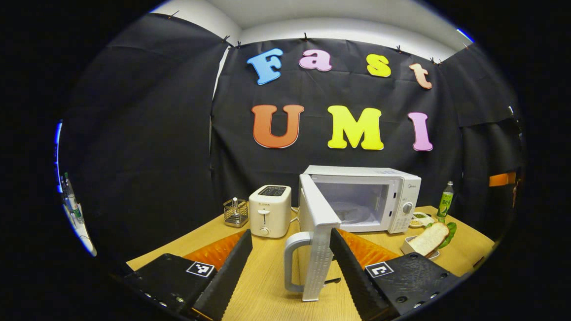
[request] Find the distance between the spot at pixel (394, 186) and the camera.
[reply] 396 millimetres
[request] How far off is the spot at pixel (319, 117) from the spot at pixel (394, 186)?
[reply] 585 millimetres
[request] how far is the spot at pixel (220, 128) from the spot at pixel (289, 158) in real life
[reply] 467 millimetres
